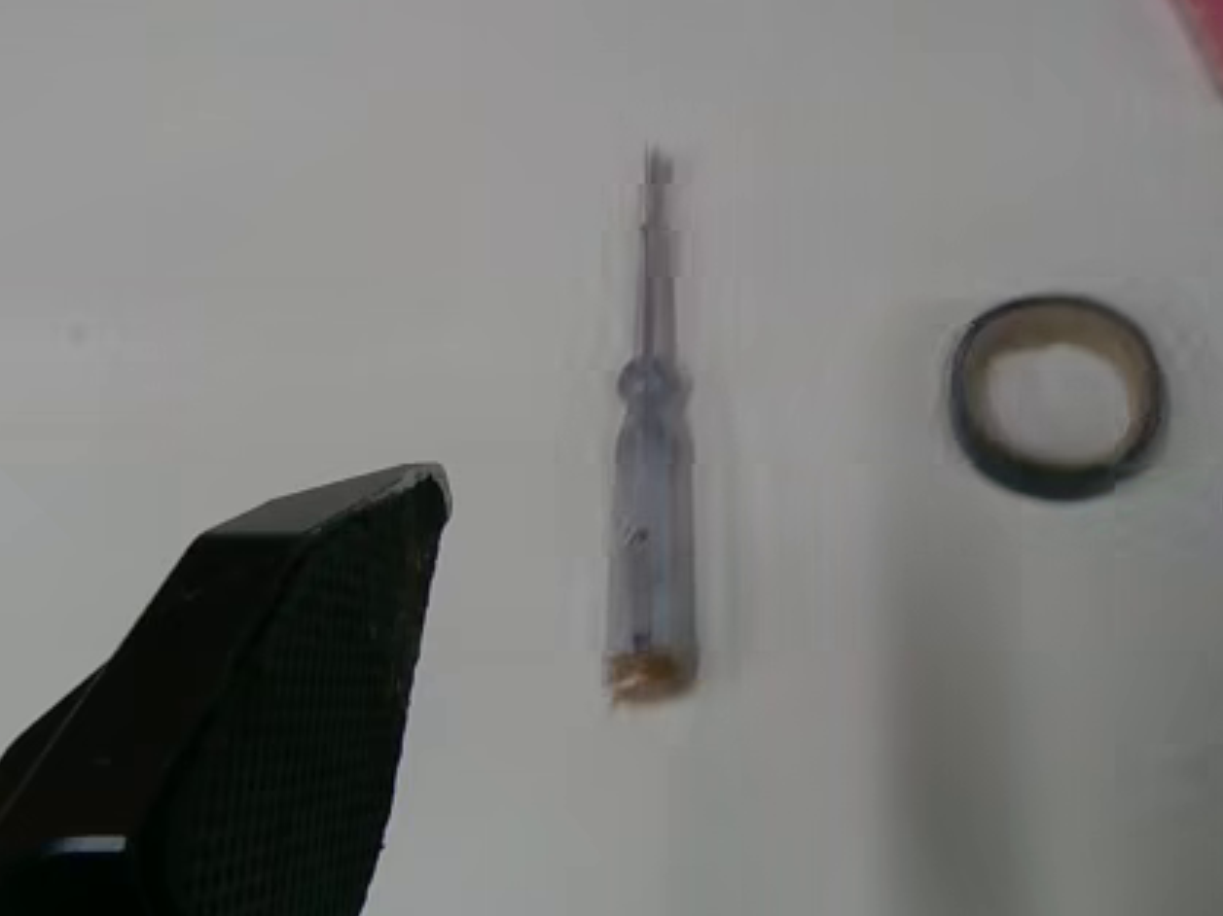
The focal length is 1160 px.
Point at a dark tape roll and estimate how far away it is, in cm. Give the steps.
Pixel: (1037, 322)
Edge pixels: (950, 398), (1163, 398)
Apparent size = 1163 - 950 = 213 px
Real size: about 4.1 cm
Depth = focal length * real size / apparent size = 1160 * 4.1 / 213 = 22.3 cm
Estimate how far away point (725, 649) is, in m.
0.216
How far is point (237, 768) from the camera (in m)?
0.063
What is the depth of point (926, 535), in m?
0.223
